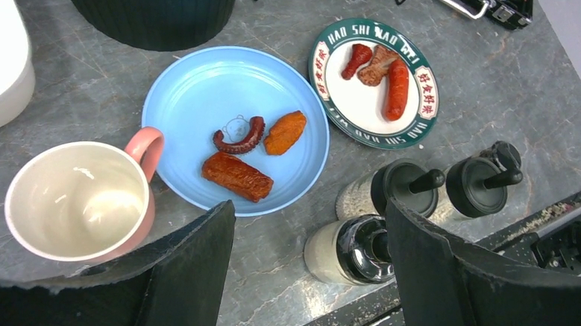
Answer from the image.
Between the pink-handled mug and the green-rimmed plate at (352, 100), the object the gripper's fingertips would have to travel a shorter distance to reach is the pink-handled mug.
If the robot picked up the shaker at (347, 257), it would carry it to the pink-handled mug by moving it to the left in the frame.
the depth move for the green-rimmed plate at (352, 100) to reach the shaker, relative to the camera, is closer
